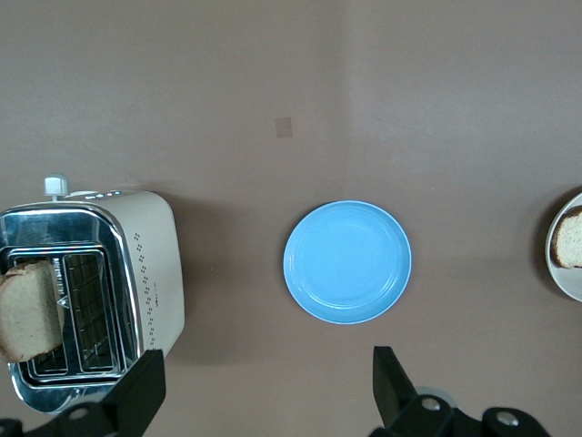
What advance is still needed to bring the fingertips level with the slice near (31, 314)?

Still 20.4 centimetres.

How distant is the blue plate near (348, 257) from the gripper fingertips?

40.6 centimetres away.

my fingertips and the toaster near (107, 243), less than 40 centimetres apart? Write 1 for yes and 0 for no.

1

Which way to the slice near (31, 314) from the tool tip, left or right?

Confirmed: left.

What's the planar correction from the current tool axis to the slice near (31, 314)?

It's 27.1 centimetres to the left and 5.4 centimetres down in the gripper's frame.

